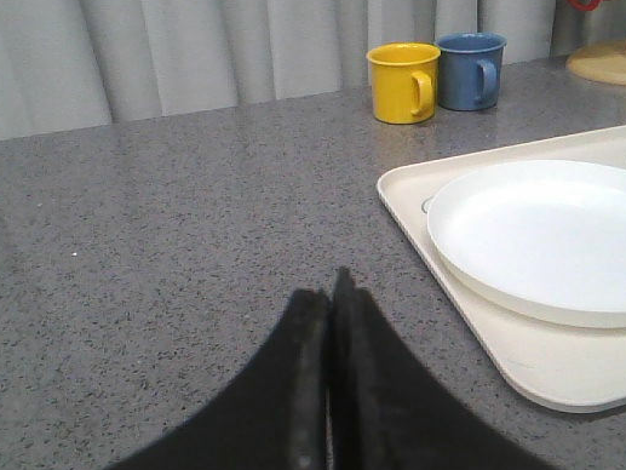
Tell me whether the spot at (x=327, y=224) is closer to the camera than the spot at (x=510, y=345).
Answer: no
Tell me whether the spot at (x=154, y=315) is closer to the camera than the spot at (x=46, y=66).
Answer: yes
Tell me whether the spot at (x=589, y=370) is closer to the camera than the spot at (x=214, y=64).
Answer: yes
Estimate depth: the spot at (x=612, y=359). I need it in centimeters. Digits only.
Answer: 31.5
